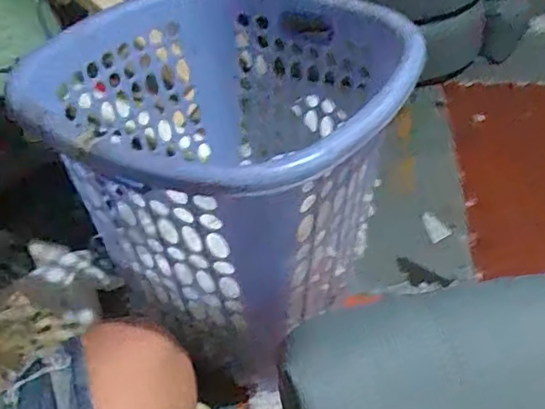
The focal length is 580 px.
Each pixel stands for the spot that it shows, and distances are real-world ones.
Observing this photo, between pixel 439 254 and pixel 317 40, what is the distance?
0.450m

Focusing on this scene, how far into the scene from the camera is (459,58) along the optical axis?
129.7 centimetres

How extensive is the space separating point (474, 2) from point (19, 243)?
102.1 cm

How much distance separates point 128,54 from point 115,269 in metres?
0.348

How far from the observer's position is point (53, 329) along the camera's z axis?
740 millimetres

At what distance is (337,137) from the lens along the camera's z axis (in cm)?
49.5

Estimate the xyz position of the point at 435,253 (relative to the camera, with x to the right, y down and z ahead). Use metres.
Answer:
(0.285, 0.084, 0.992)

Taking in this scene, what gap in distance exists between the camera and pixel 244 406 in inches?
30.62

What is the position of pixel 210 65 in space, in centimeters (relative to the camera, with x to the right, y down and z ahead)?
(-9.3, -21.3, 87.9)

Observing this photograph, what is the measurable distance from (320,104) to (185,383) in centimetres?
46.2

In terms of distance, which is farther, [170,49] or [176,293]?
[170,49]

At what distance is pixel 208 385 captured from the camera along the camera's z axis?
0.800 metres

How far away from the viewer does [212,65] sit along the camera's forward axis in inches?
34.68

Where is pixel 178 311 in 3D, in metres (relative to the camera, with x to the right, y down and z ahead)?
(-0.112, 0.129, 0.707)

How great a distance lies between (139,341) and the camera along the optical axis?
549 mm

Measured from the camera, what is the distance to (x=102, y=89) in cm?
76.9

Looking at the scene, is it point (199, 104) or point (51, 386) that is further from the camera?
point (199, 104)

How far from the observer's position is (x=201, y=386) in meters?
0.801

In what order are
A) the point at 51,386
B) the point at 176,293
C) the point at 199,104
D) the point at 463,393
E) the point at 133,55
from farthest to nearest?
the point at 199,104 → the point at 133,55 → the point at 176,293 → the point at 51,386 → the point at 463,393

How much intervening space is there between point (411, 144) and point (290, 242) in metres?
0.667

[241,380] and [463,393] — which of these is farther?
[241,380]

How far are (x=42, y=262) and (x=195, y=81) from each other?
1.160 feet

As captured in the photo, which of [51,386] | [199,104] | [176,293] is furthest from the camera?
[199,104]
